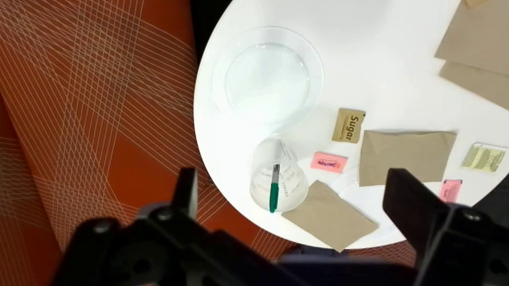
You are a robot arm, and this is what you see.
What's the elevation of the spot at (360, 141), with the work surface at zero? 0.0 centimeters
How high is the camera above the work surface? 56.7 centimeters
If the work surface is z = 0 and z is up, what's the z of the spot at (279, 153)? 2.0 centimeters
